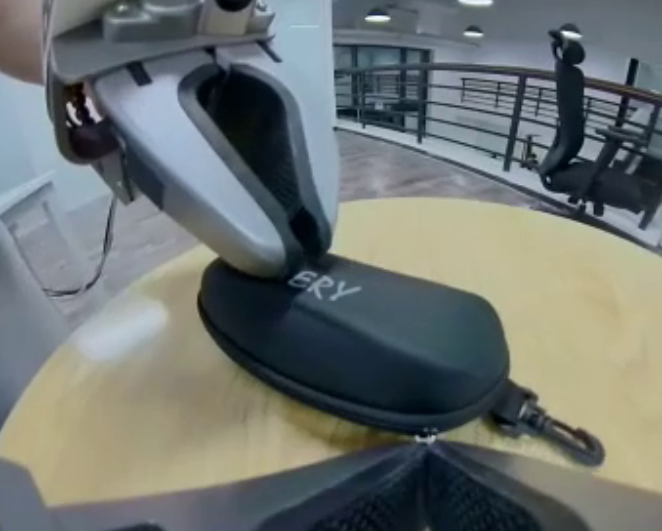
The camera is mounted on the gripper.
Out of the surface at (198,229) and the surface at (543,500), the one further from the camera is the surface at (198,229).
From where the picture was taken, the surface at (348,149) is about 3.52 m away.
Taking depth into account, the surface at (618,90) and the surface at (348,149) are 2.82 m apart.
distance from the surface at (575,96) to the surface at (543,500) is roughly 1.92 m
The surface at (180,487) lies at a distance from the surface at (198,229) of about 0.11 m.
